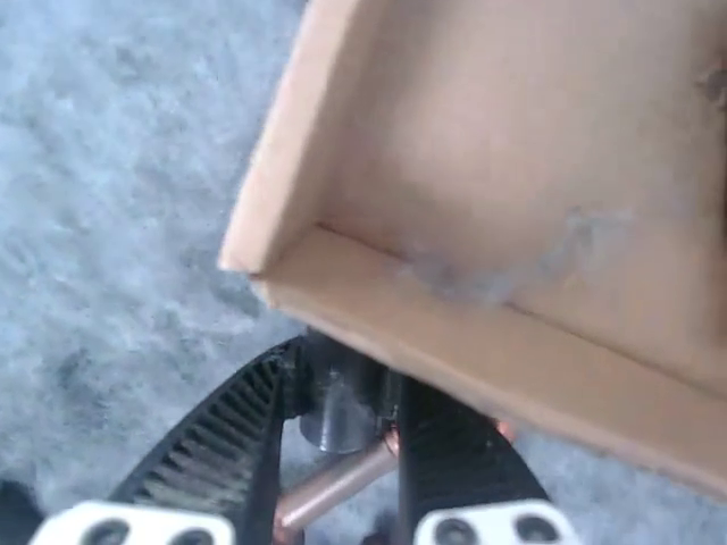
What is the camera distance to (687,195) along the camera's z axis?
10.8 centimetres

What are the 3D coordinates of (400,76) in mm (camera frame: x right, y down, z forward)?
(5, -40, 105)

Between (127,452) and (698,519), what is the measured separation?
0.15m

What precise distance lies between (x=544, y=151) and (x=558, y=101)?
10mm

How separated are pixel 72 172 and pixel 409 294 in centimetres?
7.9

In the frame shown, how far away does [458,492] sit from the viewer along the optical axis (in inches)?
3.29

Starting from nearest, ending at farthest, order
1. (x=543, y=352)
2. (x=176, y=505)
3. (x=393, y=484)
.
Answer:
(x=176, y=505) → (x=543, y=352) → (x=393, y=484)

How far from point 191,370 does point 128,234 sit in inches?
1.39

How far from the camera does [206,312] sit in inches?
4.75

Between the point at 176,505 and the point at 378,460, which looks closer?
the point at 176,505

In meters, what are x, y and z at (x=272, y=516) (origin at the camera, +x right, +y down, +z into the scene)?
(-0.019, 0.045, 0.094)

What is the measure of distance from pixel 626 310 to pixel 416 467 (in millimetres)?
61

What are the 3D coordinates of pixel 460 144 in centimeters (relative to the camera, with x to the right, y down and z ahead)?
(1.8, -2.7, 10.8)

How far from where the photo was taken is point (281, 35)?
0.345 feet

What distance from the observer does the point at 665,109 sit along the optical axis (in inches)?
4.11

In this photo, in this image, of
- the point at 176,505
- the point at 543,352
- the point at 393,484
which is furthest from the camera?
the point at 393,484

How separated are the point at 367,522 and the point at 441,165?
9.5 cm

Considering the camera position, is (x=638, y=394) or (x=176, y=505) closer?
(x=176, y=505)

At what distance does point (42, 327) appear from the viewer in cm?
12.2

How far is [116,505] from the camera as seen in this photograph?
0.252 feet

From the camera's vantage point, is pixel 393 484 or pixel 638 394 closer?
pixel 638 394

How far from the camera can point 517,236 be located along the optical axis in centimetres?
11.2

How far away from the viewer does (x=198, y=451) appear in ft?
0.29
